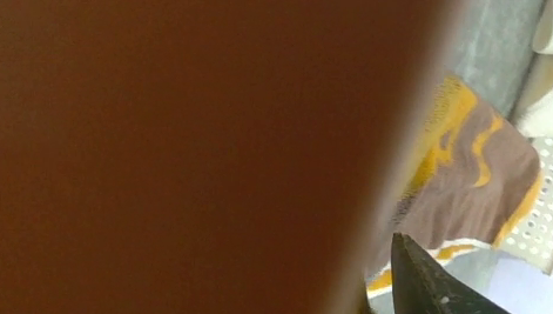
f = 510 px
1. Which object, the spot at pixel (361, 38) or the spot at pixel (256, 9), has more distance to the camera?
the spot at pixel (361, 38)
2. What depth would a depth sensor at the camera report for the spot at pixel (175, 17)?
11.1 centimetres
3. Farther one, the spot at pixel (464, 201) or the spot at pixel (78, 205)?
the spot at pixel (464, 201)
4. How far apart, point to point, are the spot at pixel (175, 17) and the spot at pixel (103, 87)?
2.1 centimetres
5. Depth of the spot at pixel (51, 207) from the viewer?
10.0 centimetres
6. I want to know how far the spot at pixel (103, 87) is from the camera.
10.4 centimetres
